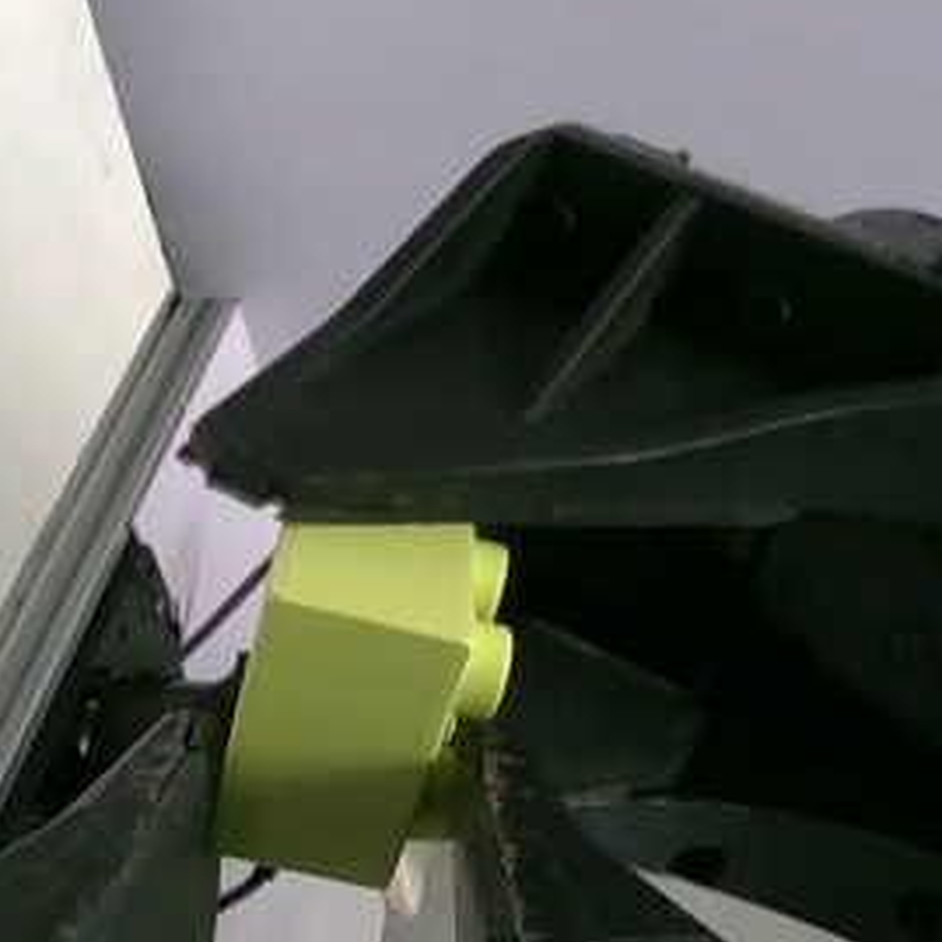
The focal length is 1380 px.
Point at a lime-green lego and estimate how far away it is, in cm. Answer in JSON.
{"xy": [386, 646], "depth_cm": 12.7}
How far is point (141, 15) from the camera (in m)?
0.66
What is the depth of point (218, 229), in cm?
74.9
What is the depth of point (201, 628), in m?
0.71
